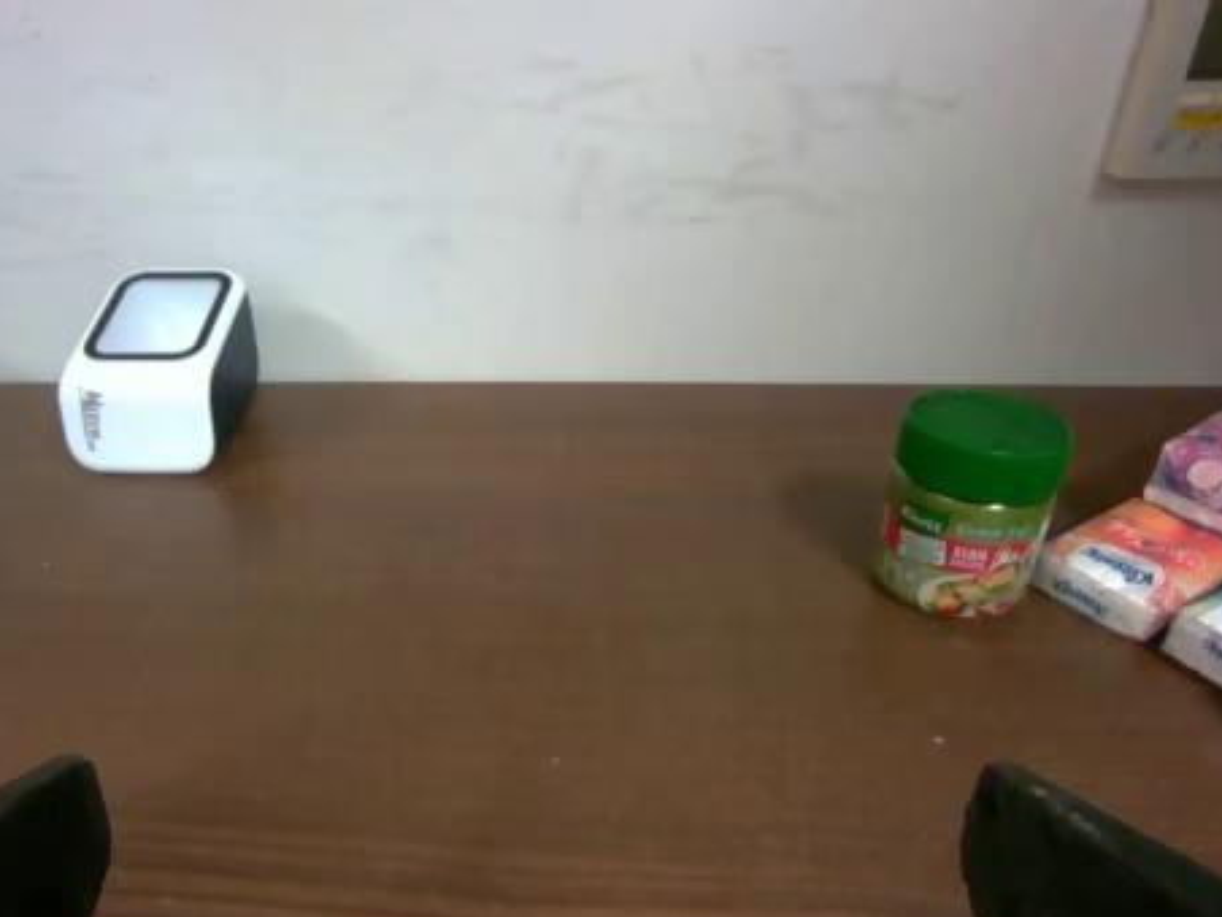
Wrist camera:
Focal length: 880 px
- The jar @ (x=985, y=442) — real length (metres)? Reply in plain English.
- Tip to tip, the jar @ (x=985, y=442) measures about 0.099 m.
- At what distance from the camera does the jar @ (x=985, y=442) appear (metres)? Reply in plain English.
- The camera is separated from the jar @ (x=985, y=442) by 0.353 m.
